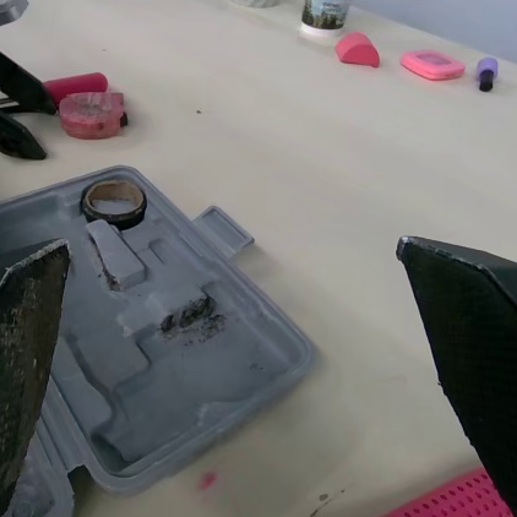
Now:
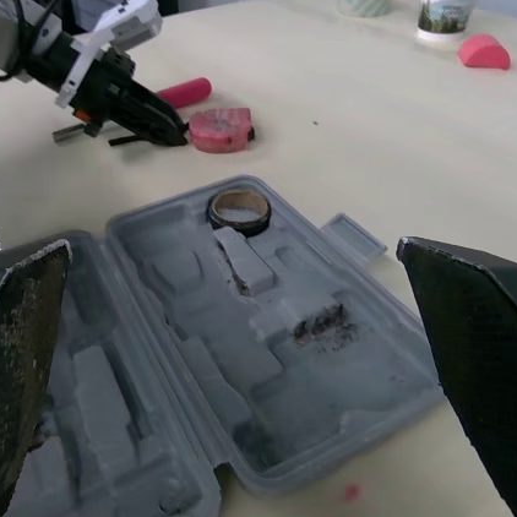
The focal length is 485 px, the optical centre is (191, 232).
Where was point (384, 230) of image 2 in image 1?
[253, 223]
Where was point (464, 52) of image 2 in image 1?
[341, 48]
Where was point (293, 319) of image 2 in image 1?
[160, 313]
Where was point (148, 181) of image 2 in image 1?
[23, 170]
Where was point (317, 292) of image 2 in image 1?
[186, 285]
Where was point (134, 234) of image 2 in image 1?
[1, 228]
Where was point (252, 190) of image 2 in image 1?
[129, 181]
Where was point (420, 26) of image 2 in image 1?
[304, 20]
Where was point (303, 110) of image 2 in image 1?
[187, 99]
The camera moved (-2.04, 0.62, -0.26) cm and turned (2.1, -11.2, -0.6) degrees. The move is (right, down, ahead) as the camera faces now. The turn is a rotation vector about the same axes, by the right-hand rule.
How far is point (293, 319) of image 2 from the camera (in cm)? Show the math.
In image 1: (160, 313)
Lens distortion: small
Corrected for the turn = (160, 313) rotated by (-2.1, 11.2, 0.6) degrees = (254, 332)
Disparity in x = 254 - 293 = -39 px
Pixels from centre = 254 - 191 = 63 px
Depth = (focal length * move right - pixels from centre * move ahead) / disparity = (485 * (-2.04) - 63 * (-0.26)) / (-39) = (-989.4 - (-16.38)) / (-39) = -973.02 / (-39) = 24.9 cm
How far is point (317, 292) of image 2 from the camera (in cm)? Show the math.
In image 1: (186, 285)
Lens distortion: small
Corrected for the turn = (186, 285) rotated by (-2.1, 11.2, 0.6) degrees = (281, 305)
Disparity in x = 281 - 317 = -36 px
Pixels from centre = 281 - 191 = 90 px
Depth = (focal length * move right - pixels from centre * move ahead) / disparity = (485 * (-2.04) - 90 * (-0.26)) / (-36) = (-989.4 - (-23.4)) / (-36) = -966 / (-36) = 26.8 cm
